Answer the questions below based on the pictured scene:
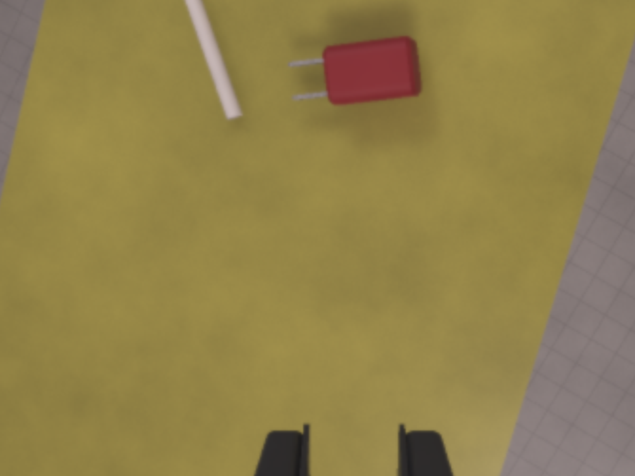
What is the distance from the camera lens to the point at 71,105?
448mm

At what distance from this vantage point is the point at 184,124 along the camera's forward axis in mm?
439

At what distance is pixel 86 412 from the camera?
1.521 feet

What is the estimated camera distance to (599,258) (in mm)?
410

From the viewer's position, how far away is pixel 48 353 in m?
0.464

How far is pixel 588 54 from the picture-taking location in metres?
0.401

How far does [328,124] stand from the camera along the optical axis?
42.6 cm

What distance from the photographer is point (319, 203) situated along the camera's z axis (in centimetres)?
43.1
